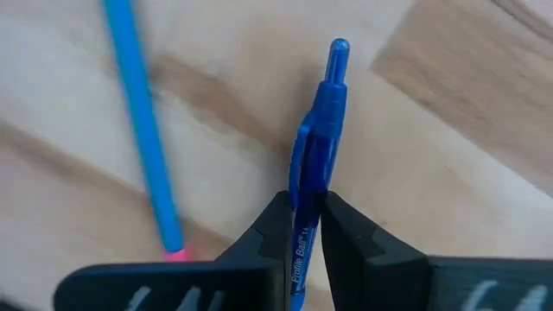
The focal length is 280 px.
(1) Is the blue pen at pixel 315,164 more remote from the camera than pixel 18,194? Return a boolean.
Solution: false
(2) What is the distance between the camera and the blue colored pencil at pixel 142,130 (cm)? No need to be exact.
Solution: approximately 10 centimeters
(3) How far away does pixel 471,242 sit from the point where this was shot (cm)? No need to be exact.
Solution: approximately 12 centimeters
